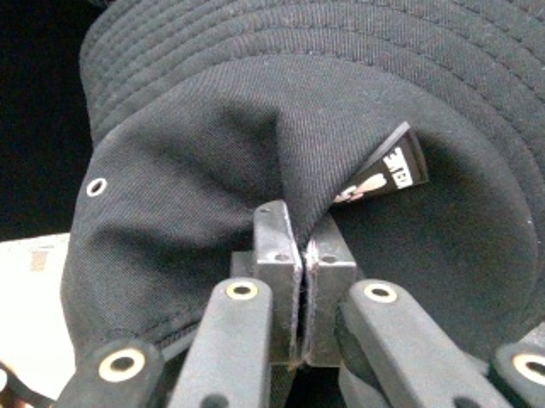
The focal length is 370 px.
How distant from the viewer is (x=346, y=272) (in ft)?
0.251

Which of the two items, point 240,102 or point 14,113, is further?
point 14,113

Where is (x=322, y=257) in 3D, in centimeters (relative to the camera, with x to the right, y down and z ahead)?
(1.0, 1.1, 7.8)

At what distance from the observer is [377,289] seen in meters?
0.073

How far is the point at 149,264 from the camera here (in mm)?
93

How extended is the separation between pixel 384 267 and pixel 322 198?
30mm

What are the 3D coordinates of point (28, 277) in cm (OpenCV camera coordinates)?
(-31.7, 9.6, 46.0)

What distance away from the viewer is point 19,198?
1.020 m

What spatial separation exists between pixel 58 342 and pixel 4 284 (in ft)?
0.397

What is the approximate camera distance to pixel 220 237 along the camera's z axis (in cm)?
9.5

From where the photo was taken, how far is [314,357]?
3.18 inches

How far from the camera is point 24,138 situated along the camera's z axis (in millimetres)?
925

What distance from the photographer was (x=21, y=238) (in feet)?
3.638

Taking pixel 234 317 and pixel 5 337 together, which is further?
pixel 5 337

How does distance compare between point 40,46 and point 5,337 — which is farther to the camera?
point 40,46

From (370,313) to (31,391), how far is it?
26.8cm
